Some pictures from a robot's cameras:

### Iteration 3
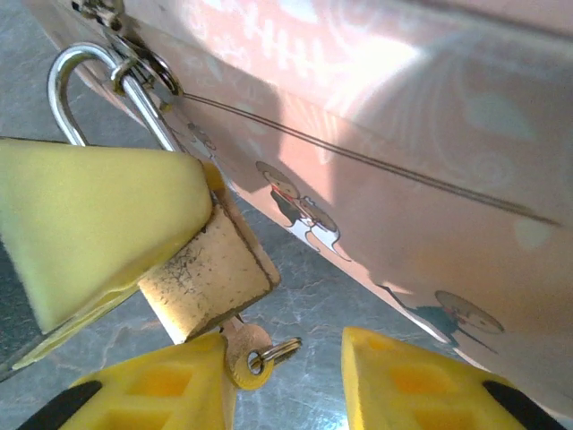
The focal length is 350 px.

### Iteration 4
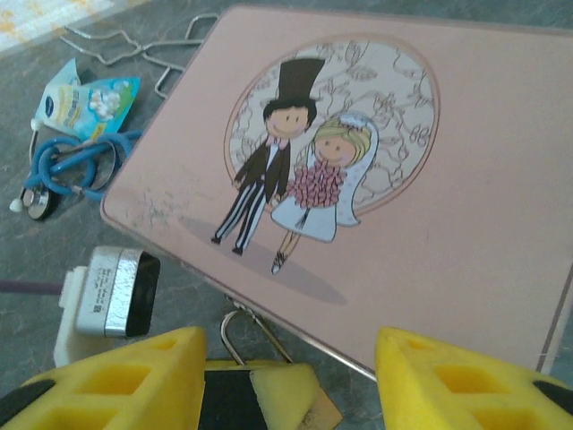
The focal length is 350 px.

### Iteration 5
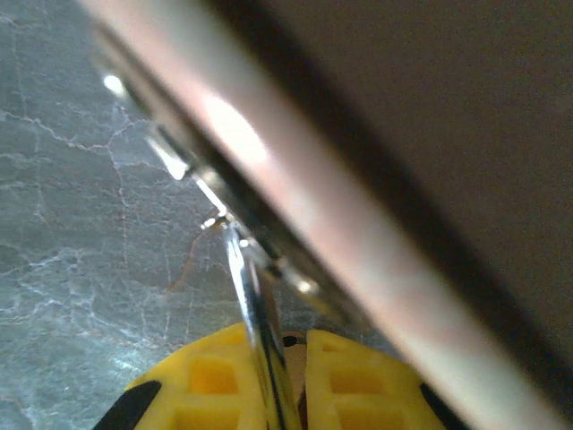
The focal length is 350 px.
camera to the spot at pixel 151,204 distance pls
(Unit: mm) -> That's 96mm.
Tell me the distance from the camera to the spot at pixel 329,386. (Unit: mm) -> Estimated at 66mm.
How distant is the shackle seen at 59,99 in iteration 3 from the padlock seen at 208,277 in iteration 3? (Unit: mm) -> Estimated: 58mm.
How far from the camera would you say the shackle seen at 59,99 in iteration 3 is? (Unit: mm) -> 86mm, roughly.
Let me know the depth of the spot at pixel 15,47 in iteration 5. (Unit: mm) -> It's about 91mm away.
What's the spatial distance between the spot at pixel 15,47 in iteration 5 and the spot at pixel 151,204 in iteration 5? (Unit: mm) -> Straight line: 53mm.
